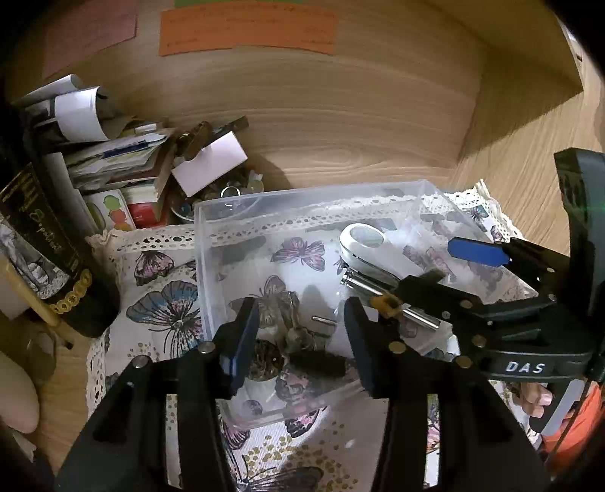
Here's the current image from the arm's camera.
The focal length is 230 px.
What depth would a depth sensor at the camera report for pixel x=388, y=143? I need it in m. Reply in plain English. The depth of pixel x=388, y=143 is 0.329 m.
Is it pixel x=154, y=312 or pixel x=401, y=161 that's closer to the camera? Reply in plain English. Checking pixel x=154, y=312 against pixel x=401, y=161, the one with less depth is pixel x=154, y=312.
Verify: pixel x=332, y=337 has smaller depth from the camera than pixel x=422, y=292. no
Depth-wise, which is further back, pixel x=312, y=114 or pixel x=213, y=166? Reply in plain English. Of pixel x=312, y=114 and pixel x=213, y=166, the one farther from the camera is pixel x=312, y=114.
